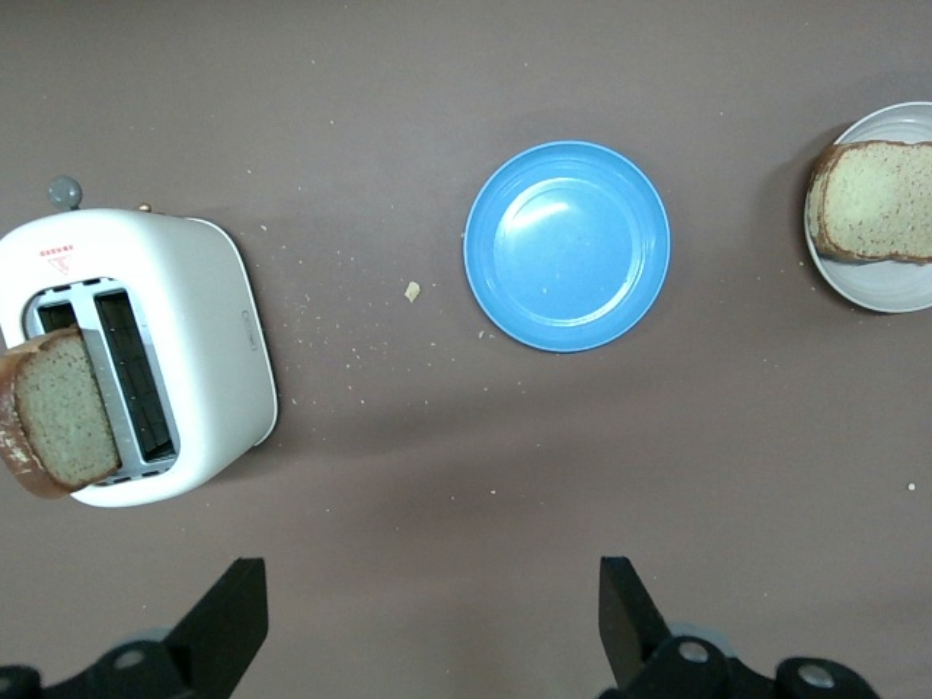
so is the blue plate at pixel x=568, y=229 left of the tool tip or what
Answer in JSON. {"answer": false}
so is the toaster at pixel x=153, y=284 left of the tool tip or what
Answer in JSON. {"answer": true}
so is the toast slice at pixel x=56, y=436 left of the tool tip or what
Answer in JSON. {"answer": true}
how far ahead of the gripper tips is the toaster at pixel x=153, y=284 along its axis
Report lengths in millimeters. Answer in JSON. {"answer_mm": 246}
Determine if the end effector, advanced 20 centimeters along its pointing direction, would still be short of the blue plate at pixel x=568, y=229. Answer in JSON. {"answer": true}
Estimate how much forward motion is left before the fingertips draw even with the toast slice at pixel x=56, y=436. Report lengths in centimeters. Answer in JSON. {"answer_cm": 20.1}
